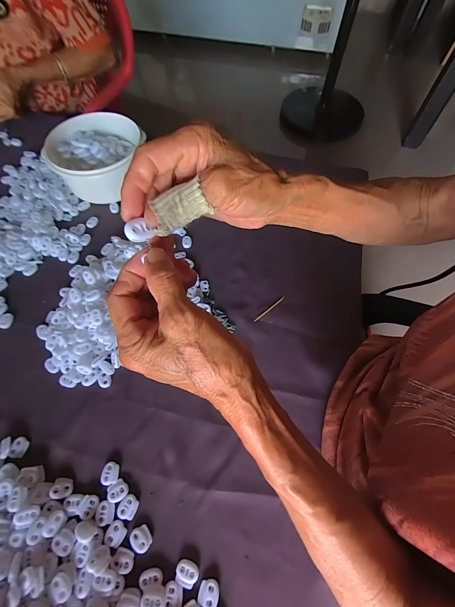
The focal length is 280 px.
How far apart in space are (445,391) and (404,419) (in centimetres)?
4.3

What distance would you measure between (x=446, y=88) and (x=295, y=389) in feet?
4.844

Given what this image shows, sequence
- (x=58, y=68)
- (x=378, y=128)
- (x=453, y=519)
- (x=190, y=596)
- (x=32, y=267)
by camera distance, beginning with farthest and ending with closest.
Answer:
(x=378, y=128), (x=58, y=68), (x=32, y=267), (x=190, y=596), (x=453, y=519)

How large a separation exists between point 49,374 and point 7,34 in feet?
2.138

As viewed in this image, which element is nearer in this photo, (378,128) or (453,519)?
(453,519)

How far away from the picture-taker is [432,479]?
0.188 metres

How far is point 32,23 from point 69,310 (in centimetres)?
57.9

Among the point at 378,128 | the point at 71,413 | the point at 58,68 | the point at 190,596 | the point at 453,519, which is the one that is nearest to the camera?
the point at 453,519

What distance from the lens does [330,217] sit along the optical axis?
0.261m

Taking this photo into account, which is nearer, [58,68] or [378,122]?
[58,68]

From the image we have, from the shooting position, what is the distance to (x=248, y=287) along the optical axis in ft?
1.403

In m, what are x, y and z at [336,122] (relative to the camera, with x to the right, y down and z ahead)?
(0.562, -0.932, 1.432)

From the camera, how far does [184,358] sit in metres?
0.166

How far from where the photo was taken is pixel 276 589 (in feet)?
0.886

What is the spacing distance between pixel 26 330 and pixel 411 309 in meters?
0.562

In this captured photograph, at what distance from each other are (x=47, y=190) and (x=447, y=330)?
62.6 cm

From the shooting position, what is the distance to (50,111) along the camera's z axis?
63.5cm

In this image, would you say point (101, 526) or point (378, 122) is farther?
point (378, 122)

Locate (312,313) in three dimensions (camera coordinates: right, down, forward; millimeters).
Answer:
(126, 15, 410)

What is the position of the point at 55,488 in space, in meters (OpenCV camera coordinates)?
(-0.185, 0.200, 0.299)

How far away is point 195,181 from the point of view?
0.176m

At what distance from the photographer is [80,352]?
1.172 feet

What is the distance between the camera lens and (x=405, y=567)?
183 mm
